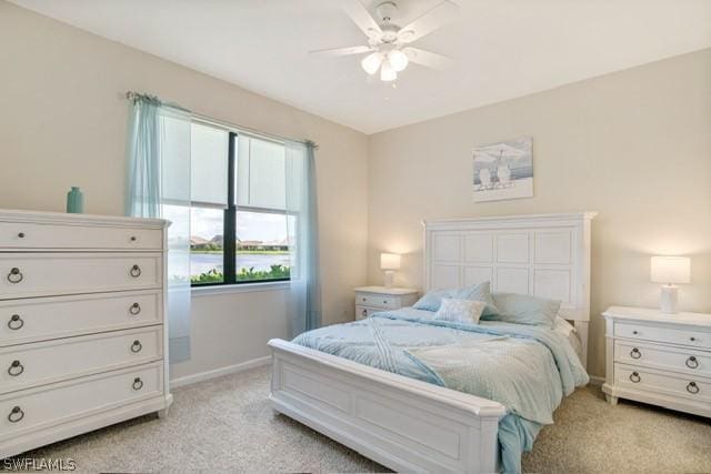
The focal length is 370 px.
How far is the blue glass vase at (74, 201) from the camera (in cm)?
234.2
